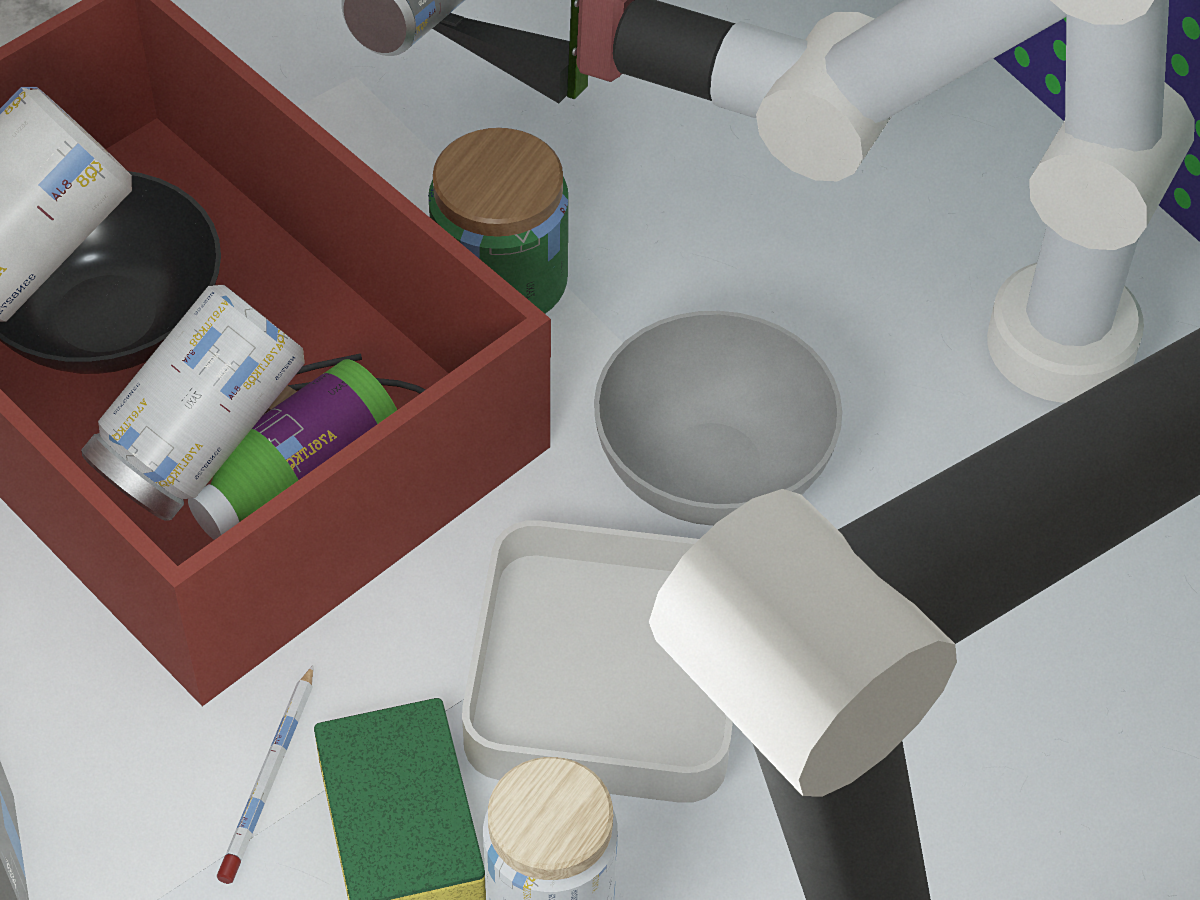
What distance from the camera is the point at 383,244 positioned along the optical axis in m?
1.396

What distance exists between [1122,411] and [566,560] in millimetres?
650

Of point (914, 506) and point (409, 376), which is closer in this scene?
point (914, 506)

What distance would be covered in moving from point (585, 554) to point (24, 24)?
1448 millimetres

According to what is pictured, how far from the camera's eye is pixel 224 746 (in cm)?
128.1

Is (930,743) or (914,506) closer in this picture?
(914,506)

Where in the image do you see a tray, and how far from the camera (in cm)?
(588,665), 131.2 cm

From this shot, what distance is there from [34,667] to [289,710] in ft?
0.484

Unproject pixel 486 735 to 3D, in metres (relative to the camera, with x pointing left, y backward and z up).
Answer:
(0.062, -1.285, -0.155)

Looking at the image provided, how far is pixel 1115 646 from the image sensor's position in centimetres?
133.0

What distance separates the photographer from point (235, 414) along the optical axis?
129.2cm

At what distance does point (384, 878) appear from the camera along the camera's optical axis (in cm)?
119.3

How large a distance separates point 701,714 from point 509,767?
11.2 centimetres

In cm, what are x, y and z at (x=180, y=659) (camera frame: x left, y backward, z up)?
(22.6, -127.2, -11.3)

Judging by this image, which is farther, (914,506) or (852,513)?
(852,513)

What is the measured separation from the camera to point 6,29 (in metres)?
2.547

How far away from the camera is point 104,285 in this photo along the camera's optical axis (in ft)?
4.798

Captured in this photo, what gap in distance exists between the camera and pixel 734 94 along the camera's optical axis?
1404 mm

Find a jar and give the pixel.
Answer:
(507, 208)
